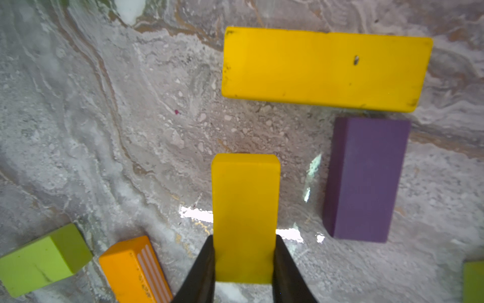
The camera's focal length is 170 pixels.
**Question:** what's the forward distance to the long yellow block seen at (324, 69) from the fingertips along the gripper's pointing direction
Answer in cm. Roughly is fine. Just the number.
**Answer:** 2

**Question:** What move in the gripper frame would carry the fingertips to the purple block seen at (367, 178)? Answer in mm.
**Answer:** right: 61, up: 38 and forward: 7

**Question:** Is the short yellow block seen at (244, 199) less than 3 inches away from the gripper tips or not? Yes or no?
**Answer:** Yes.

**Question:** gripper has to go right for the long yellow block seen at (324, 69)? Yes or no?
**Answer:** Yes.

